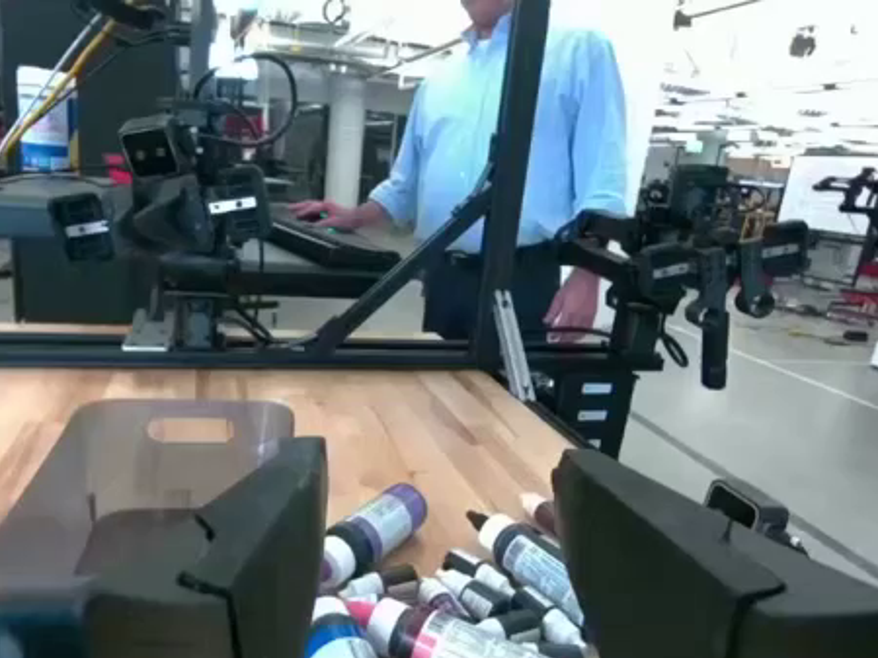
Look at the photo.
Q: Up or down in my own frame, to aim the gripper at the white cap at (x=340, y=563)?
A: Shift down.
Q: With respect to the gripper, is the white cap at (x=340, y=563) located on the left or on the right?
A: The white cap at (x=340, y=563)? left.
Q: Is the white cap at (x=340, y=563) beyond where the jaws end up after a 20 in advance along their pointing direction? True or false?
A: False.
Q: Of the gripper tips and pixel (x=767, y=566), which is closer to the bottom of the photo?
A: Pixel (x=767, y=566) is closer to the bottom edge than the gripper tips.
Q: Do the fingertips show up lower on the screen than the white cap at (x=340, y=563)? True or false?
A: False.
